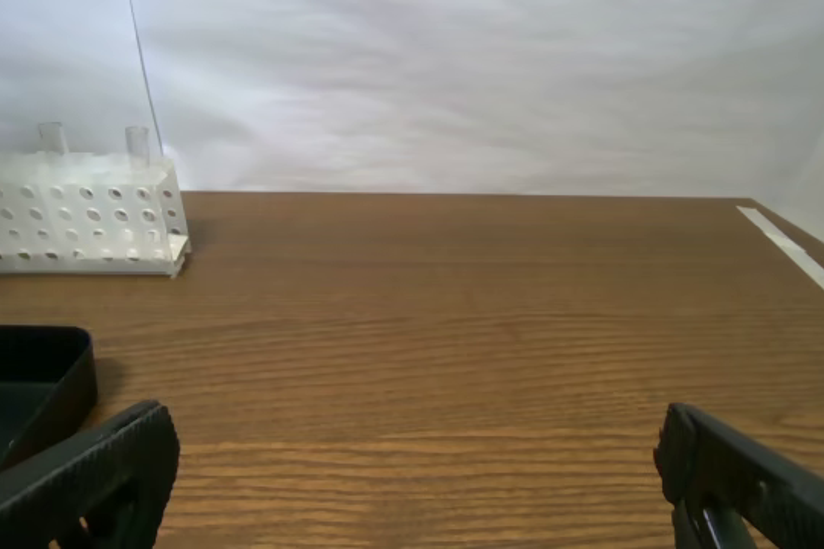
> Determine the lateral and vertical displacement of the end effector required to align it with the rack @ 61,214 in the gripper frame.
29.9 cm to the left; 7.3 cm down
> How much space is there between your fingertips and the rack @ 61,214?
43.6 cm
